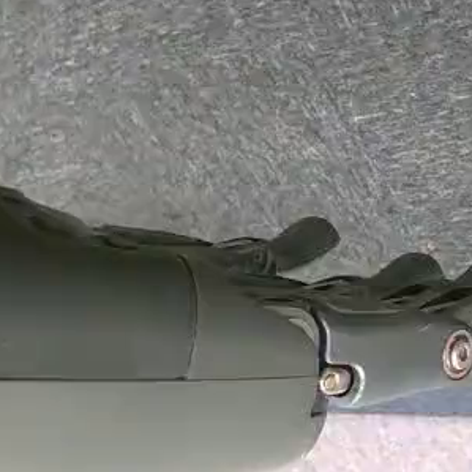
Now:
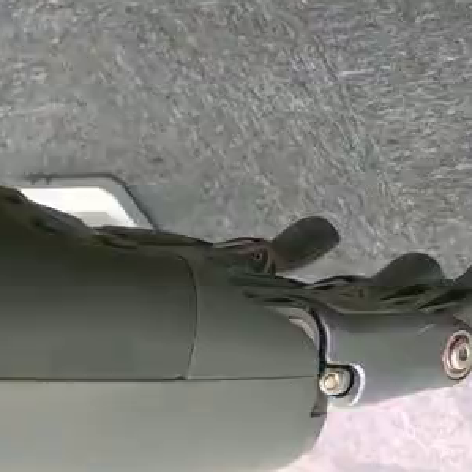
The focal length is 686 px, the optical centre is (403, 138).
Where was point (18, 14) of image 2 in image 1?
[34, 79]
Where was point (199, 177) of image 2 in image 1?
[217, 231]
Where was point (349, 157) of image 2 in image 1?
[366, 203]
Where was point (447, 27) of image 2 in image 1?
[456, 66]
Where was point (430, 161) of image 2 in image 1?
[447, 203]
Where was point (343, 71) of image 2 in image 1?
[355, 116]
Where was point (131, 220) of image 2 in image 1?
hidden
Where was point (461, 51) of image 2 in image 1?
out of view
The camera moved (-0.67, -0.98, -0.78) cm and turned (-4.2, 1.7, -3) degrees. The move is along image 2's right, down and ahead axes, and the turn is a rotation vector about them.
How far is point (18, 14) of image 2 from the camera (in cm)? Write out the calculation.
Match in image 1: (34, 79)
Lens distortion: too large to triangulate
Depth ≈ 96.1 cm
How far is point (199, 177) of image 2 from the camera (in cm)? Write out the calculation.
Match in image 1: (217, 231)
Lens distortion: small
Without the rotation = (217, 231) rotated by (4.2, -1.7, 3) degrees = (193, 170)
Shift in y = 170 - 177 = -7 px, too small to triangulate
Depth ≈ 110.3 cm
